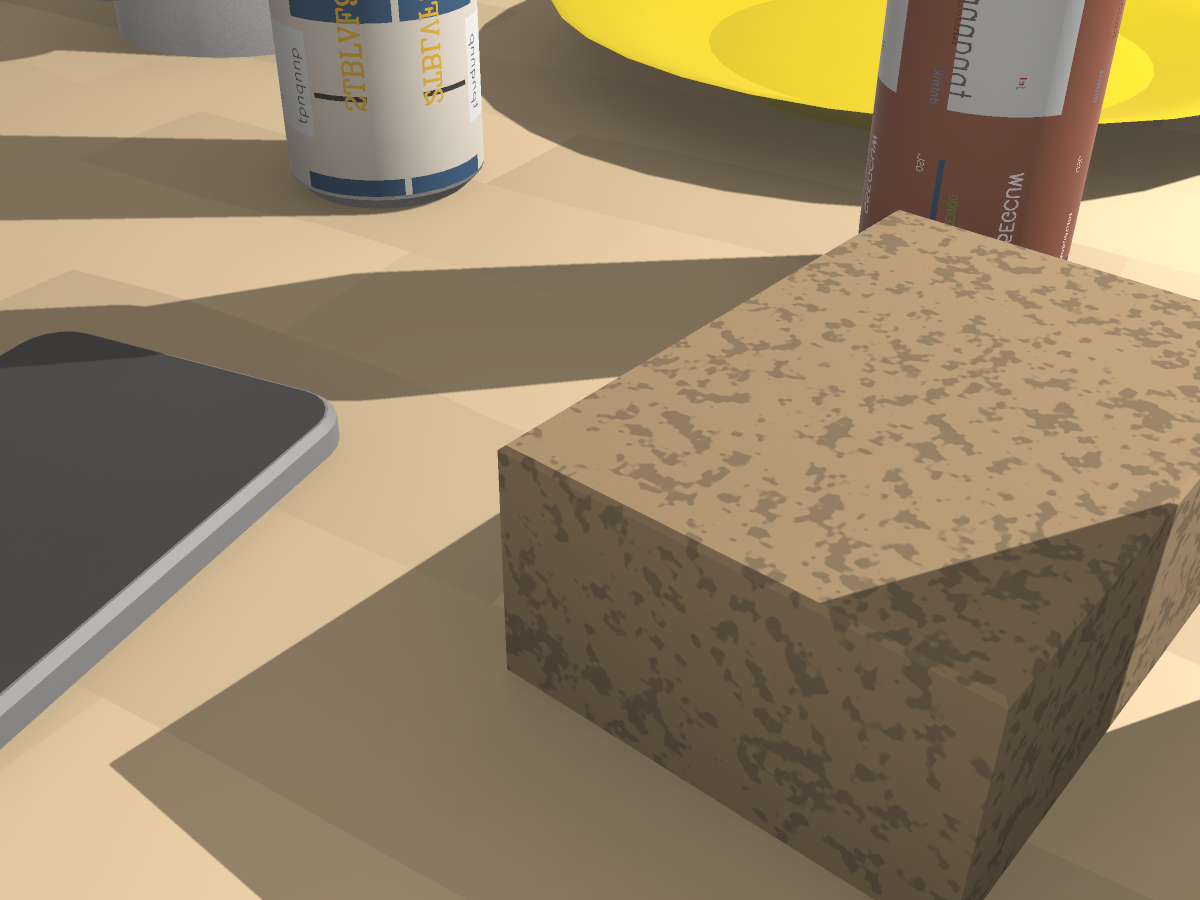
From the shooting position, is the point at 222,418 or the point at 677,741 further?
the point at 222,418

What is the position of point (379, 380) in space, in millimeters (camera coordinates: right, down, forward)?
(-46, -14, 274)

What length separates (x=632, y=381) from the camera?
192mm

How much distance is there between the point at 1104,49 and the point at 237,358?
189mm

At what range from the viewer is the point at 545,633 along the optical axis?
190 millimetres

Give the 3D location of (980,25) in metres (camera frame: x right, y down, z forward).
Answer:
(0.073, -0.082, 0.253)

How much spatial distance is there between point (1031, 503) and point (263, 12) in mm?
365

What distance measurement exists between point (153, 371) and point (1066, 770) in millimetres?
182

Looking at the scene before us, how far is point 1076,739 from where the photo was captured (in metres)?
0.17

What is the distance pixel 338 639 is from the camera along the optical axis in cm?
20.7

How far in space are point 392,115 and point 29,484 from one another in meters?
0.14

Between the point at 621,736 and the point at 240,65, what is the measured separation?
1.103 feet

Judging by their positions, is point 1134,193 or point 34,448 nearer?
point 34,448

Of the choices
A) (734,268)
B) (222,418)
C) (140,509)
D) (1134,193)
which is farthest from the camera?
(1134,193)

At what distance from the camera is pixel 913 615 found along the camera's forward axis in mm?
149

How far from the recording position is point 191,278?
0.31 m

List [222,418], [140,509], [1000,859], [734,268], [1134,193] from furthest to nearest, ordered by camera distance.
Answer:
[1134,193], [734,268], [222,418], [140,509], [1000,859]

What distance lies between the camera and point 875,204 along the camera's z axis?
289 mm

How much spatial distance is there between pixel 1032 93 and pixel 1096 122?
0.077 ft

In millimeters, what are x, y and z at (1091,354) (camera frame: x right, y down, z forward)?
(75, -15, 200)

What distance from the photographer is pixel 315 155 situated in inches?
13.40

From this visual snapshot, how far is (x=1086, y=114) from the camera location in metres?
0.27
